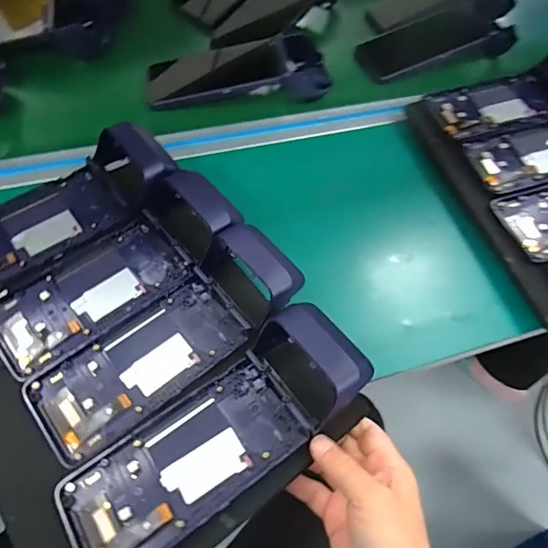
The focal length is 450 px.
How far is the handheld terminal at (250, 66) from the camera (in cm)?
57.2
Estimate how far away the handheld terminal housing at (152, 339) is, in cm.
35.8
